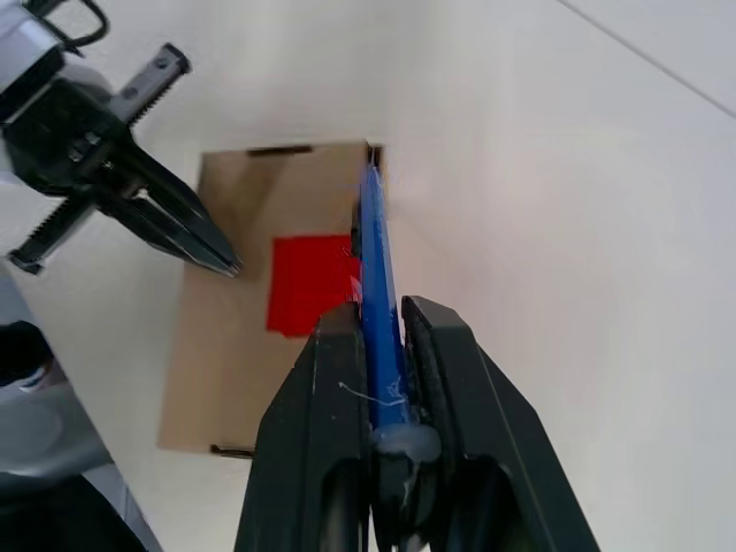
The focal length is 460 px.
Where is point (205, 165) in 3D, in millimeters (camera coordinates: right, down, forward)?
(-77, -53, 226)

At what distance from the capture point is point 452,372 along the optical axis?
6.8 centimetres

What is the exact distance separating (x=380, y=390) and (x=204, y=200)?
17.9cm

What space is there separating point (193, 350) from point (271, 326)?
1.52 inches

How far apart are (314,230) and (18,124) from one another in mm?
115

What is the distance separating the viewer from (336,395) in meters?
0.065

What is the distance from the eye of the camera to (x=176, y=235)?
0.191 metres

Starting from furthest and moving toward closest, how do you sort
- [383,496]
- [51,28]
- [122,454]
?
[122,454], [51,28], [383,496]

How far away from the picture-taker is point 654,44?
10.22 inches

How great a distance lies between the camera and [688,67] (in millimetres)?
252

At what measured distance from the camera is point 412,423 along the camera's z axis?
0.064 meters

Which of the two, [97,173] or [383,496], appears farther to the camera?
[97,173]

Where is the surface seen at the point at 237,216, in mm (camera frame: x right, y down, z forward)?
(-57, -26, 212)

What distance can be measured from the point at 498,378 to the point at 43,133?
184mm

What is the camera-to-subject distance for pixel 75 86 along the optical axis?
0.562 feet

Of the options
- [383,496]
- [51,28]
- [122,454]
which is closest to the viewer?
[383,496]

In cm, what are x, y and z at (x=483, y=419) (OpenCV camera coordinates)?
(1.7, 2.0, 6.1)

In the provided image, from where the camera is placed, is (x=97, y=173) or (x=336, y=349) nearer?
(x=336, y=349)

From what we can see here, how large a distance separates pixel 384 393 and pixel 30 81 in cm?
16.5

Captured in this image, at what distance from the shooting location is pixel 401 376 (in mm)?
70

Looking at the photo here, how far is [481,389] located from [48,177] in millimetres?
183

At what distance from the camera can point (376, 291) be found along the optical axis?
0.085 metres

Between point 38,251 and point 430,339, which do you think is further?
point 38,251
